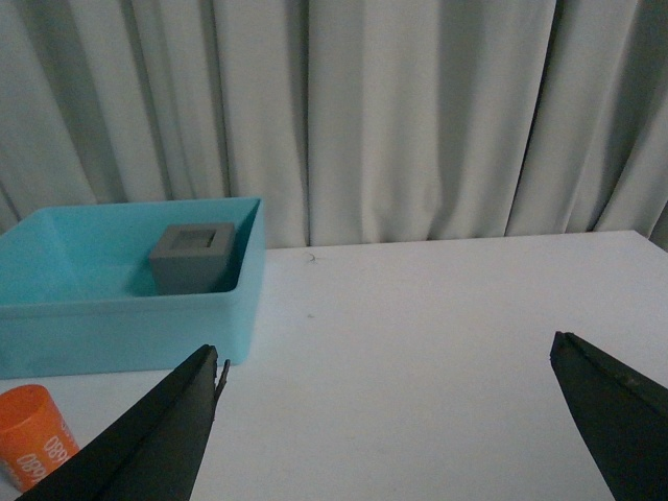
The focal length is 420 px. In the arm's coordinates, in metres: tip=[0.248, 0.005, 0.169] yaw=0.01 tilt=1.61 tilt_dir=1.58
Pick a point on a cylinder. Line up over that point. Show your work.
Cylinder: at (37, 439)
Going straight down, the gripper lands: below the picture
Offset right in the picture ≈ -0.242 m
Offset up in the picture ≈ 0.132 m
Picture right, in the arm's axes = (cos(yaw), sin(yaw)) = (cos(0.01), sin(0.01)) = (1.000, 0.010)
Picture up, in the arm's axes = (-sin(yaw), cos(yaw)) = (-0.010, 1.000)
Move = offset right × picture right + offset up × picture up = -0.242 × (1.000, 0.010) + 0.132 × (-0.010, 1.000) = (-0.243, 0.130) m
Target = tip + move = (0.248, 0.005) + (-0.243, 0.130) = (0.005, 0.135) m
Distance to move = √((-0.243)² + 0.130²) = 0.276 m
Already lined up (within 0.02 m)? 0.276 ≥ 0.02, so no
